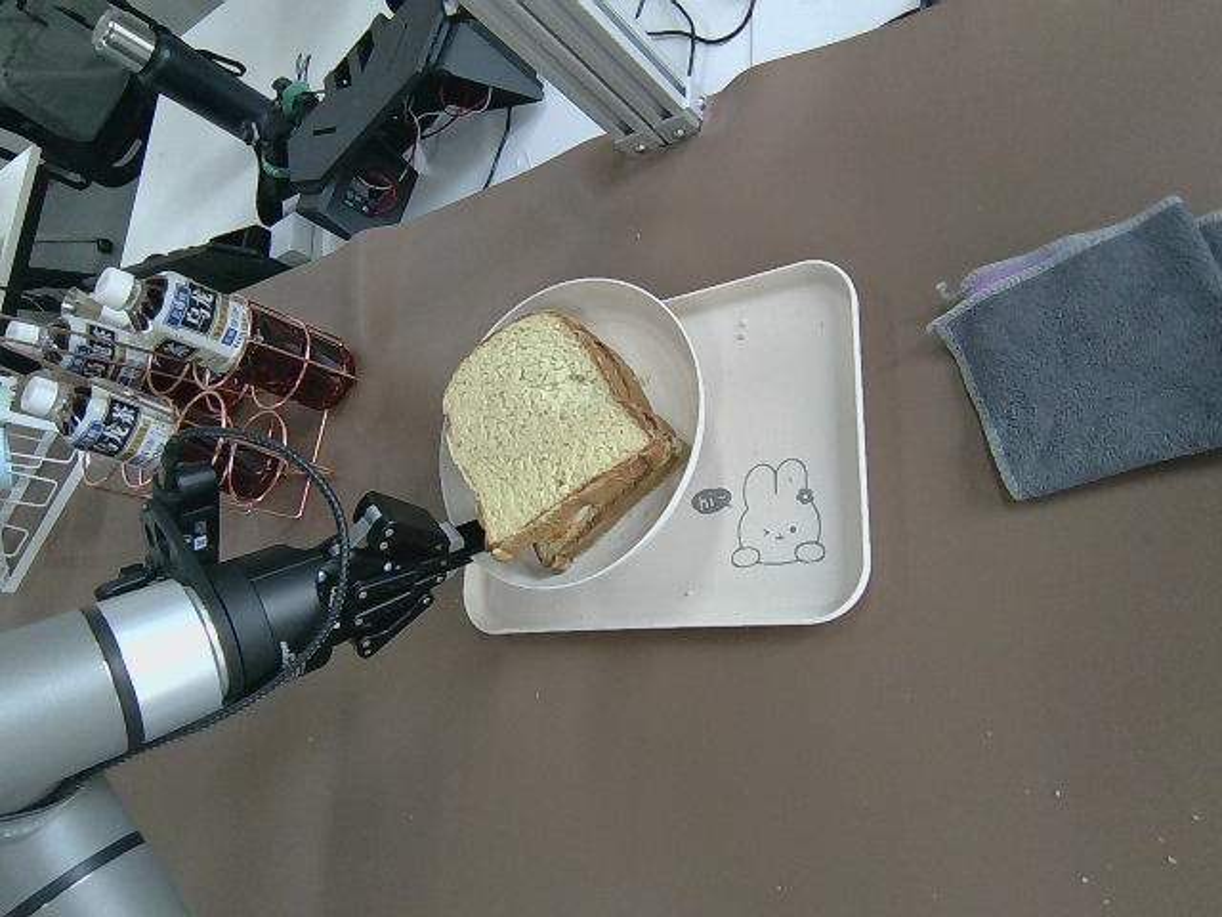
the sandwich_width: 14.4 cm
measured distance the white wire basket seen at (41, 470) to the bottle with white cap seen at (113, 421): 55.0 cm
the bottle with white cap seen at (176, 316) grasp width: 6.6 cm
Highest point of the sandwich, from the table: 9.5 cm
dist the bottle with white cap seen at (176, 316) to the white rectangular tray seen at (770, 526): 48.6 cm
